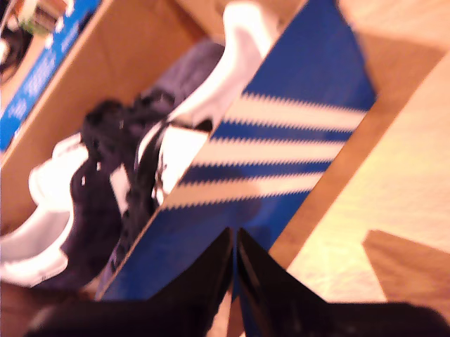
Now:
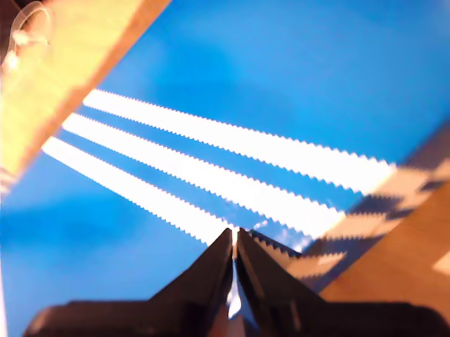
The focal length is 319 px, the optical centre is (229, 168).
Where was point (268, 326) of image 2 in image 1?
on the gripper
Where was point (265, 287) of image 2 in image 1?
on the gripper
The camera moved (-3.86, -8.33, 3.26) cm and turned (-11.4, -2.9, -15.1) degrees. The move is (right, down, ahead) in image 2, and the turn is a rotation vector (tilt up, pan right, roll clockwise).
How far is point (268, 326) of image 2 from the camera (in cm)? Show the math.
In image 1: it moves with the camera, so can't triangulate
Depth ≈ 7.2 cm
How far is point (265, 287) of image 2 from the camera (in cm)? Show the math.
In image 1: it moves with the camera, so can't triangulate
Depth ≈ 8.4 cm
